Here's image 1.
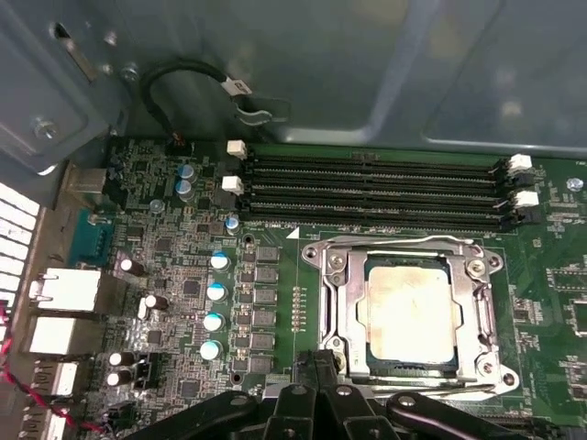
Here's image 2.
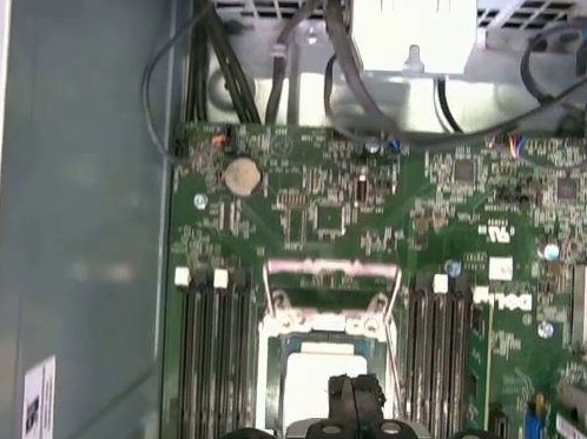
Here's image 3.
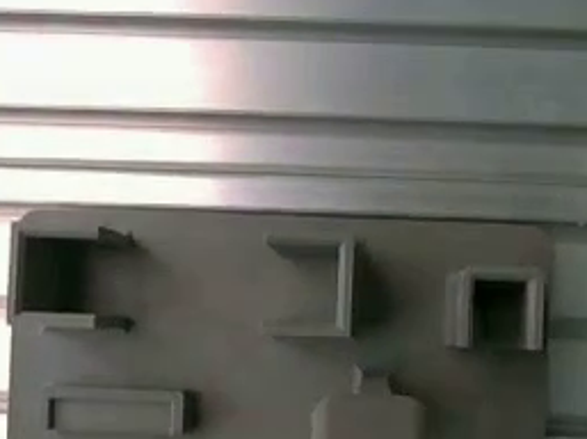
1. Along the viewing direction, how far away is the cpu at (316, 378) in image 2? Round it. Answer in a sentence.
The camera is separated from the cpu at (316, 378) in image 2 by 10 inches.
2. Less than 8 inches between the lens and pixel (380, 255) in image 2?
nope
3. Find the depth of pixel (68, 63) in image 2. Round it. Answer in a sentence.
The photo places pixel (68, 63) in image 2 at a depth of 6 inches.
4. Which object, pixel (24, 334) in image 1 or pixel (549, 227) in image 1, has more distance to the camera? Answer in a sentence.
Given pixel (24, 334) in image 1 and pixel (549, 227) in image 1, the farther one from the lens is pixel (549, 227) in image 1.
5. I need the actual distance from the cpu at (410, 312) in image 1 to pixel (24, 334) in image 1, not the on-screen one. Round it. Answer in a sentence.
Measured in 3D, the distance from the cpu at (410, 312) in image 1 to pixel (24, 334) in image 1 is 6 inches.
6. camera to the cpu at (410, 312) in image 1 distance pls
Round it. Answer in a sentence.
The camera is separated from the cpu at (410, 312) in image 1 by 7 inches.
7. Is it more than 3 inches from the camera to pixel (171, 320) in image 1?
yep
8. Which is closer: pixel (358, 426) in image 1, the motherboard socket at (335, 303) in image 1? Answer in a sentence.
For pixel (358, 426) in image 1 versus the motherboard socket at (335, 303) in image 1, closer to the camera is pixel (358, 426) in image 1.
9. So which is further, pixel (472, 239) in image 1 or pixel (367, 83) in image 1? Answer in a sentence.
Of pixel (472, 239) in image 1 and pixel (367, 83) in image 1, the camera is farther from pixel (472, 239) in image 1.
